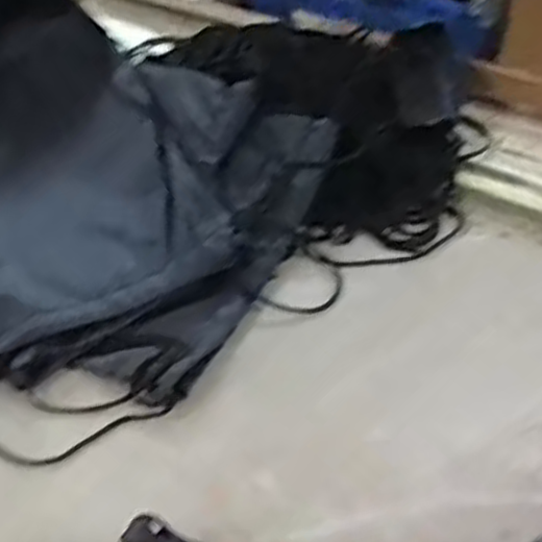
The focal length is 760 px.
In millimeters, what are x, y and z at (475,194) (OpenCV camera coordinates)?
(162, -56, 654)

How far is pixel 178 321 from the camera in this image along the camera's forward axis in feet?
1.83

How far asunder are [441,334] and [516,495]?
133mm

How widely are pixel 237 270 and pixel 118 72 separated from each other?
230 mm

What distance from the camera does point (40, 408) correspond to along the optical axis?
0.52 m

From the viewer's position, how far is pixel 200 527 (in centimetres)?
45.0

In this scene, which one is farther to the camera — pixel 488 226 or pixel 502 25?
pixel 502 25

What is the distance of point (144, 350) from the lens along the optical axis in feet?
1.78

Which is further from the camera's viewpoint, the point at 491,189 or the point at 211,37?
the point at 211,37

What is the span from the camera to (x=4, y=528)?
0.45m

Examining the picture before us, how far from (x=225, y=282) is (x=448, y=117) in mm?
257

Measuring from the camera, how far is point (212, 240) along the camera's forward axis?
23.57 inches

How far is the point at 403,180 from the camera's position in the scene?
655 millimetres

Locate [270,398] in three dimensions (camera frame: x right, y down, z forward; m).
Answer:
(0.000, 0.087, 0.516)

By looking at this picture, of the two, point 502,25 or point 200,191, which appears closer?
point 200,191

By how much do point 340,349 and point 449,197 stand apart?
0.18 metres

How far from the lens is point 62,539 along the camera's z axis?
1.454ft

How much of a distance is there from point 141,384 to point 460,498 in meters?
0.22

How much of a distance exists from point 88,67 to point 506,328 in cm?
42.5

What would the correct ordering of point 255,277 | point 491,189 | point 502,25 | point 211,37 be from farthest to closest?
point 502,25 > point 211,37 > point 491,189 > point 255,277

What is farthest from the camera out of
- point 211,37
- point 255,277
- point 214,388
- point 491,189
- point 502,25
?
point 502,25

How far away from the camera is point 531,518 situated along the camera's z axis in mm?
455

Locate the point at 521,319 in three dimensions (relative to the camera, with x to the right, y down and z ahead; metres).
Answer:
(0.178, 0.038, 0.569)
